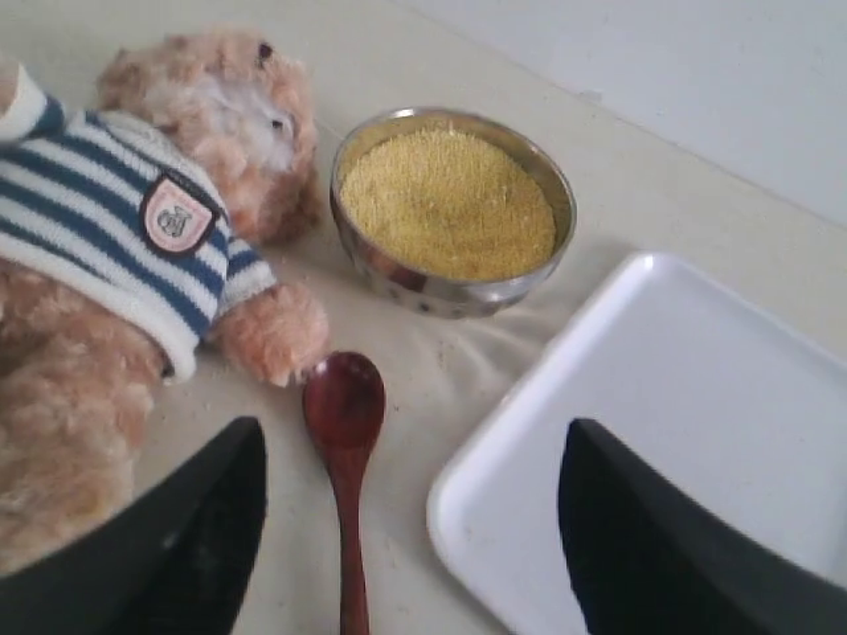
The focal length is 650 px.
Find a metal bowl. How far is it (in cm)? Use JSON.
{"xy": [421, 291], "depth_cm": 32.9}
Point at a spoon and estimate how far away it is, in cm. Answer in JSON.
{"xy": [346, 390], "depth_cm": 32.8}
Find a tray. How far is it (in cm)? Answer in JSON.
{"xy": [721, 397], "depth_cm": 38.4}
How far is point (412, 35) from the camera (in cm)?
58.5
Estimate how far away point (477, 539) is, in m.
0.307
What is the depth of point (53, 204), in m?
0.270
